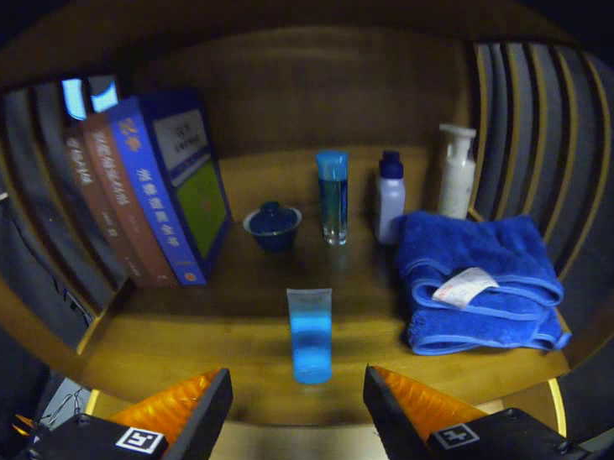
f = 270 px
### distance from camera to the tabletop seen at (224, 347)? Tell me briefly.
The tabletop seen at (224, 347) is at a depth of 9.1 in.

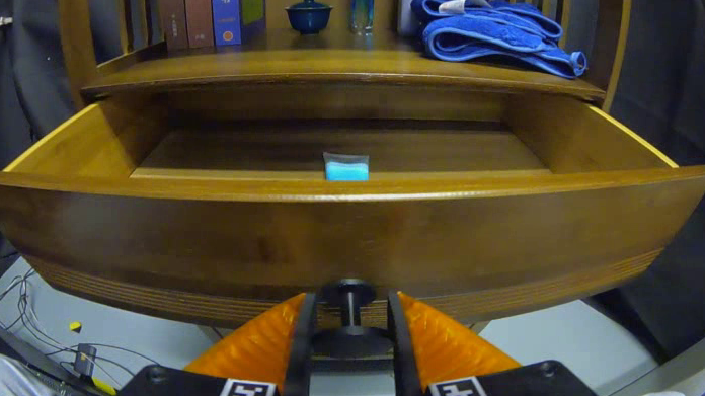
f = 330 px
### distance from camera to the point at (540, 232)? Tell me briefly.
The point at (540, 232) is at a depth of 5.4 in.

